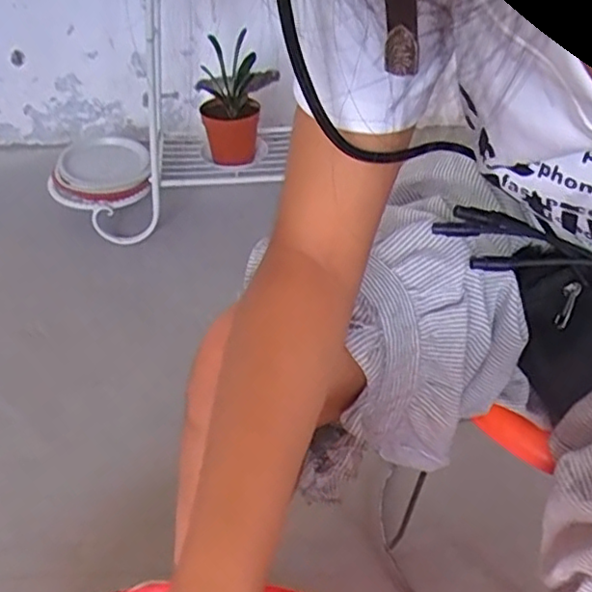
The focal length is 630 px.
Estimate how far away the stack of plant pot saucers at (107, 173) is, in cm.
123.6
